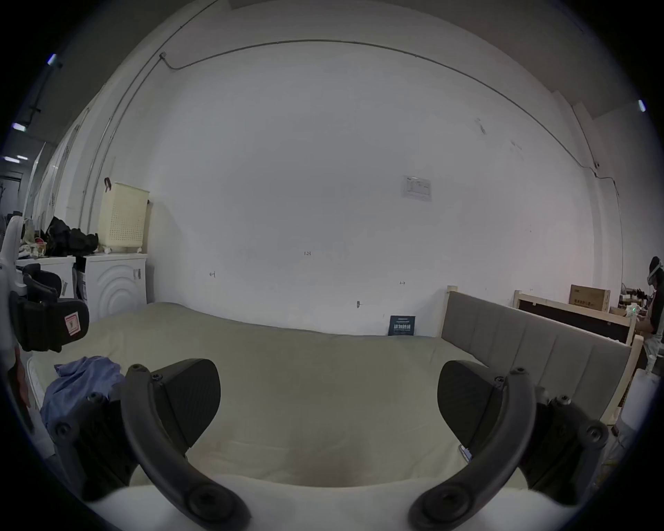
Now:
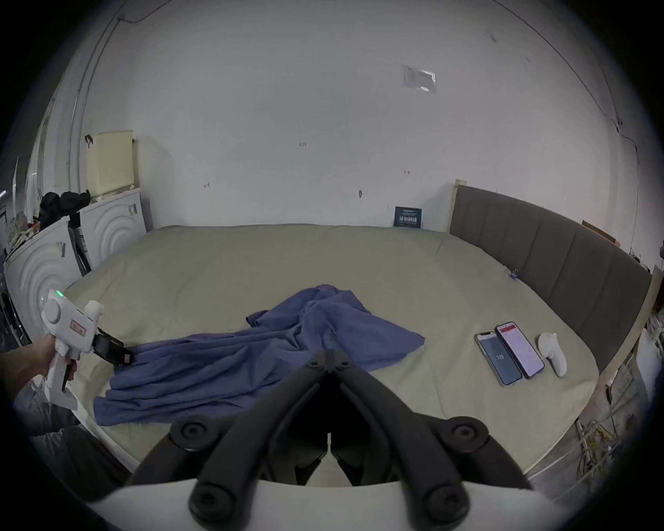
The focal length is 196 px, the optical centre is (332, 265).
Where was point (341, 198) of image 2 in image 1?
[340, 308]
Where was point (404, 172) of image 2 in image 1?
[400, 283]
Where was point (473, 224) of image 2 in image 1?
[464, 330]
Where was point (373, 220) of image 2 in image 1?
[369, 328]
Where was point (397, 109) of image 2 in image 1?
[396, 221]
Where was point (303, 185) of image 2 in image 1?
[306, 292]
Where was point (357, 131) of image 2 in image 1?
[359, 244]
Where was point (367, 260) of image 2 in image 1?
[365, 378]
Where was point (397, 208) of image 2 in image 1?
[392, 317]
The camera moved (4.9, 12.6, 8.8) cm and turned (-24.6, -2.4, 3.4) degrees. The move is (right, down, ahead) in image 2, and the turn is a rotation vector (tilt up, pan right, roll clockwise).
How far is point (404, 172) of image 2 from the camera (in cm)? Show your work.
Same point in image 1: (400, 283)
Lens distortion: too large to triangulate
Estimated depth ≈ 102.2 cm
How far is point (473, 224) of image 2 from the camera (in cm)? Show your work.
Same point in image 1: (464, 330)
Lens distortion: too large to triangulate
Estimated depth ≈ 81.6 cm
